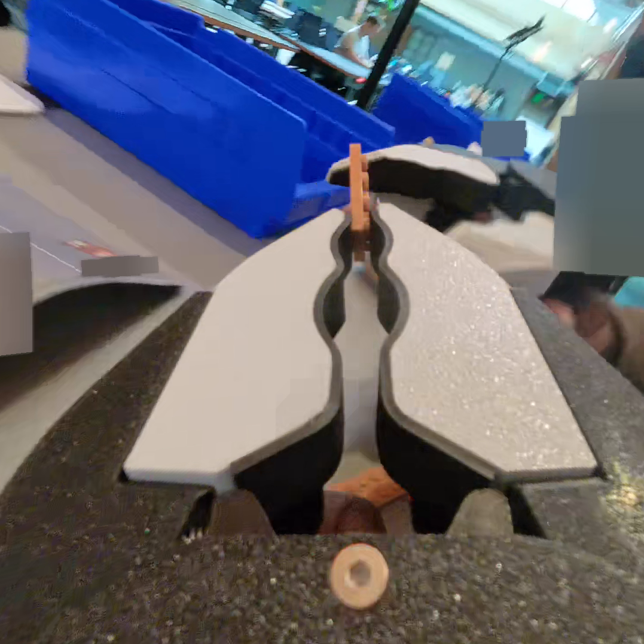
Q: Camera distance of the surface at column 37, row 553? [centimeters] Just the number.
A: 6.4
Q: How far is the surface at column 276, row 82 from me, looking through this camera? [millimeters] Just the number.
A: 518
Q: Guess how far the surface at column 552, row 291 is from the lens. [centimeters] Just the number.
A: 19.3
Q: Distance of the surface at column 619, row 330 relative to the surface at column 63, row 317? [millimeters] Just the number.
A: 325
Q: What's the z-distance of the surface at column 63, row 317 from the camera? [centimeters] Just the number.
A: 23.3
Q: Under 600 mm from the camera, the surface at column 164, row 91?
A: Yes.
